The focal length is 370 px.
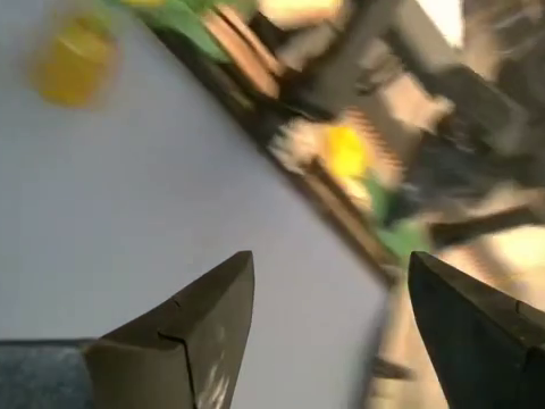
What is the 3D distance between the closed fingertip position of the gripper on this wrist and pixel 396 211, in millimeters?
206

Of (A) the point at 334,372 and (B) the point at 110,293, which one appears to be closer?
(B) the point at 110,293

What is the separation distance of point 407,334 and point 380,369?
0.305ft

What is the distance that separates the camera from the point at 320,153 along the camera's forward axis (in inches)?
24.78

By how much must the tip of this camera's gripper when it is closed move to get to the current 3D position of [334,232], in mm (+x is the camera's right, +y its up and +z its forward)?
(88, -28, 512)

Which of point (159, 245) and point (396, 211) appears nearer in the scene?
point (396, 211)

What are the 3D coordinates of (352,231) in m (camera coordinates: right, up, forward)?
(0.139, -0.046, 0.624)

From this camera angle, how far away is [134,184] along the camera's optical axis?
43.1 centimetres

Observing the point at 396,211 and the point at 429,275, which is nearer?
the point at 429,275

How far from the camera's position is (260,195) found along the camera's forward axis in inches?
21.39

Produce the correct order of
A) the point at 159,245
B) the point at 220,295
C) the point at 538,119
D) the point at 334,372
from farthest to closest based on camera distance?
1. the point at 334,372
2. the point at 159,245
3. the point at 538,119
4. the point at 220,295

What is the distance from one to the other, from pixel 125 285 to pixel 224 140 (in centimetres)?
24.5

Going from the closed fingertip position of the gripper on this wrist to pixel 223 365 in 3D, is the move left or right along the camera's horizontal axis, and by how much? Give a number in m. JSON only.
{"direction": "left", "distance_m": 0.029}

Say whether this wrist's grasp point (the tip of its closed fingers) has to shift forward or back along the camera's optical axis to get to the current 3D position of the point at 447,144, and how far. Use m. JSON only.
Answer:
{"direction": "forward", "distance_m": 0.153}

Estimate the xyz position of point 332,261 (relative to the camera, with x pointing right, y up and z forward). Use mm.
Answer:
(98, -94, 592)

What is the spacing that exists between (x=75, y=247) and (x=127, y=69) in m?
0.24

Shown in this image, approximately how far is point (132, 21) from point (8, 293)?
371 mm

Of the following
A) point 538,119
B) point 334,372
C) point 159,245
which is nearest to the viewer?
point 538,119

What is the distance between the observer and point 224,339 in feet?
0.26

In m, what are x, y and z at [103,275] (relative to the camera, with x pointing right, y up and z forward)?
(-0.169, -0.072, 0.378)

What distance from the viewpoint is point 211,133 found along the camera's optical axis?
20.68 inches

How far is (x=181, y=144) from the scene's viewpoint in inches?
19.26

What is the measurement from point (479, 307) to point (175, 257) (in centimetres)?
39.6

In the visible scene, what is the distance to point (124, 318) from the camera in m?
0.38

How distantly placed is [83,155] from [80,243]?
9.8cm

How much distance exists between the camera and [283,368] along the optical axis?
0.47 m

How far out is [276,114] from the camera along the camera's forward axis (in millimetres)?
547
